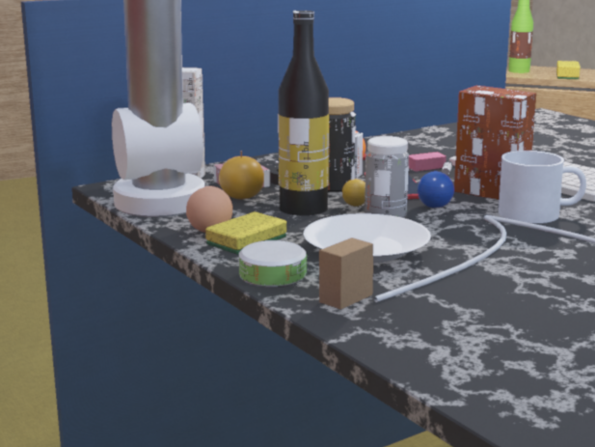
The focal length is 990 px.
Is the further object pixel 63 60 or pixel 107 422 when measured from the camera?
pixel 107 422

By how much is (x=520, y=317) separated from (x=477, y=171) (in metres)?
0.483

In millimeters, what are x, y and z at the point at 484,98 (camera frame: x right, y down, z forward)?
(293, -195, 1542)

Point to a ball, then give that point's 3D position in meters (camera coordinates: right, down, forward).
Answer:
(354,192), at (0.088, -0.048, 1.517)

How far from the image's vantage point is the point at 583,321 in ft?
3.696

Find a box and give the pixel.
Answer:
(490,136)

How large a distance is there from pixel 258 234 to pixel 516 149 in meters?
0.450

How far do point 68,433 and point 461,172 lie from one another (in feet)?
3.017

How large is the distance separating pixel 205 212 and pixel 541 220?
49.8cm

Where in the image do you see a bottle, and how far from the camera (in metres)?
(303, 126), 1.455 metres

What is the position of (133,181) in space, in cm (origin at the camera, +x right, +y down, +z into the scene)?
(-25.3, -6.4, 152.8)

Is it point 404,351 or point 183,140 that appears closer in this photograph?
point 404,351

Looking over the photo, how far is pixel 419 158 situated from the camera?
5.691 feet

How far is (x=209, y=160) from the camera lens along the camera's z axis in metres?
1.934

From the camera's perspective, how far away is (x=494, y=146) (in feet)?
5.097

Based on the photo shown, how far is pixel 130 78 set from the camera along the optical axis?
1.462 m

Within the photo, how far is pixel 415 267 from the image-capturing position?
4.234ft

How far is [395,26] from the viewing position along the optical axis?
210.7 cm

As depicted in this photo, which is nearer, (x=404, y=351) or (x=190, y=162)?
(x=404, y=351)

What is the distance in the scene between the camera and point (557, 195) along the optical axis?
1.467 metres
